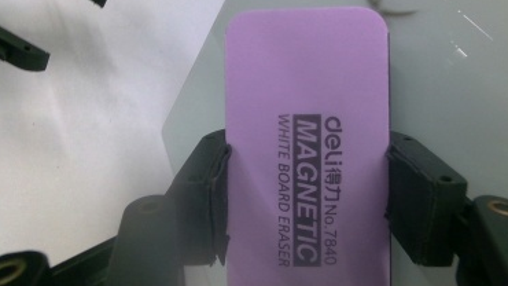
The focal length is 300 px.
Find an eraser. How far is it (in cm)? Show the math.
Location: (308, 103)
Opposite edges: (232, 154), (384, 152)
Size in pixels = √((384 − 232)² + (154 − 152)²) = 152 px
Real size ≈ 4.4 cm
Depth = focal length × real size / size in pixels = 300 × 4.4 / 152 = 8.7 cm
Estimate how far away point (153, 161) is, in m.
0.250
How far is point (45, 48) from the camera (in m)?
0.288
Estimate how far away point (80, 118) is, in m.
0.257
